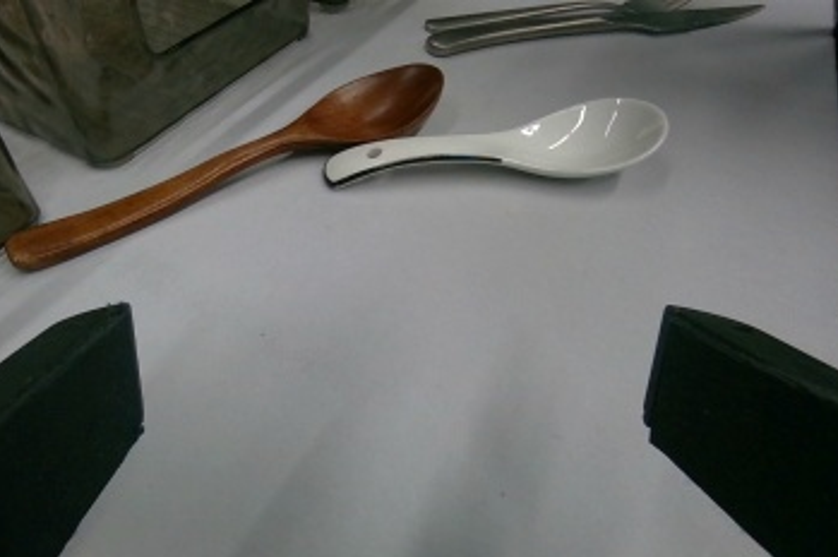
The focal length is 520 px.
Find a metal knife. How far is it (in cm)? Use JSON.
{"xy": [450, 42], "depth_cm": 27.7}
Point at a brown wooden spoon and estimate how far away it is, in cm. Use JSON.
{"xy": [378, 109], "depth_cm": 21.7}
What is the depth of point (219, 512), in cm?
12.7
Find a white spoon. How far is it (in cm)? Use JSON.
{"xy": [587, 140], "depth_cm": 20.9}
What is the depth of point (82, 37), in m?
0.173
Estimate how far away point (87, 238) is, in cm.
17.7
